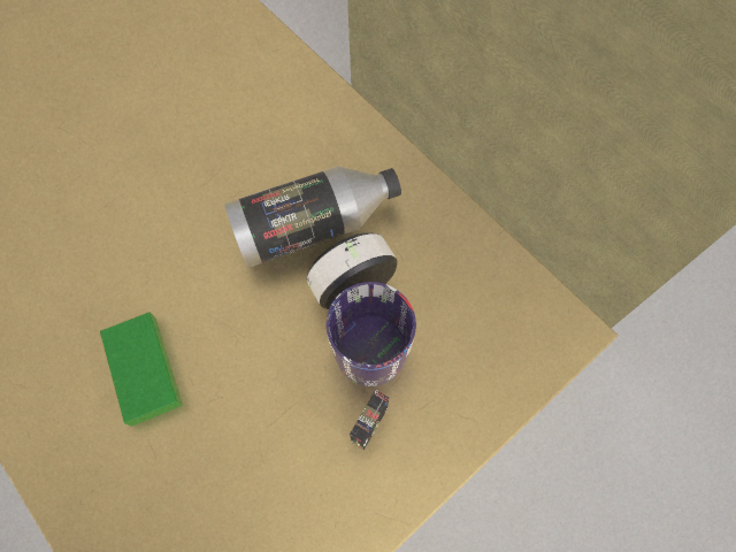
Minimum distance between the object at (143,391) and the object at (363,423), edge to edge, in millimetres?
164
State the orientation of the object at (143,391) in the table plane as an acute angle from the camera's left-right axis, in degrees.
67
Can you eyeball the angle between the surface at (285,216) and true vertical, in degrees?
65
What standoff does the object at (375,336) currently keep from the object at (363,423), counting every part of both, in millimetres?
12
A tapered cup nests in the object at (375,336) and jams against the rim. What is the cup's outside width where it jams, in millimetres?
72
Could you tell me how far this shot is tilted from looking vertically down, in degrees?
23
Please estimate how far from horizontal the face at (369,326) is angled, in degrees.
0
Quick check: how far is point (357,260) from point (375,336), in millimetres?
91
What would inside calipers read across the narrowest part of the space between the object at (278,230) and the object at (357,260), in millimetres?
27
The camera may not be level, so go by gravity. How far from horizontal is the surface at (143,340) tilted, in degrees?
0
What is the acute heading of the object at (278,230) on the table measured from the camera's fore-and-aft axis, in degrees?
69
